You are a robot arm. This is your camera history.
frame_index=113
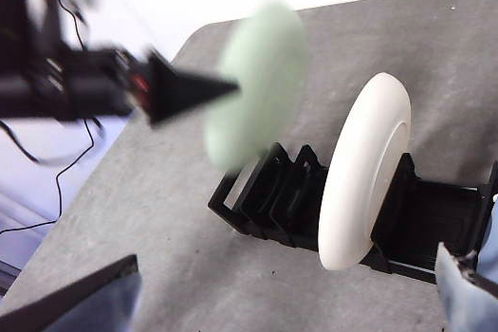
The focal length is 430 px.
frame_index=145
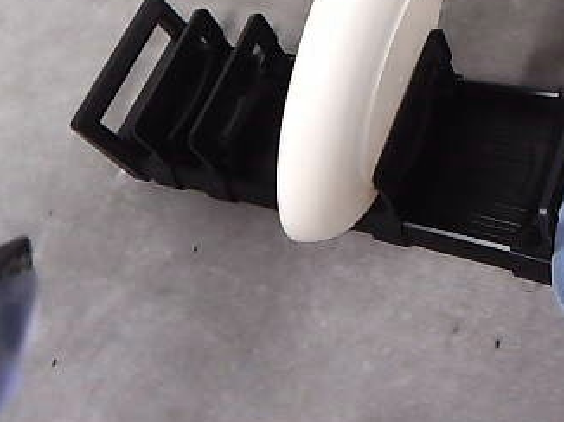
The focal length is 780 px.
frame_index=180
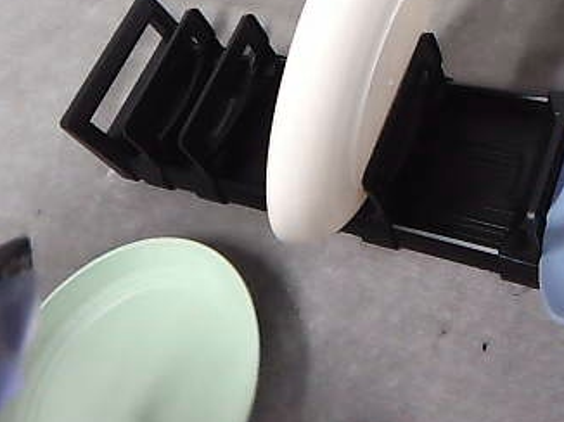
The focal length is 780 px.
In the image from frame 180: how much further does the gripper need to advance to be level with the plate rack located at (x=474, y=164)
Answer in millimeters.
324
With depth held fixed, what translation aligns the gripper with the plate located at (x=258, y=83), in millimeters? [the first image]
left: 32; up: 16
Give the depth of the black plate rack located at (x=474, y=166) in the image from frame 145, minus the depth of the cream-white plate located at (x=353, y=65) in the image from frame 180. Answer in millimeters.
140
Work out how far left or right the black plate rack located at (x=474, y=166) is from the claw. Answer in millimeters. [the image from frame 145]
right: 100
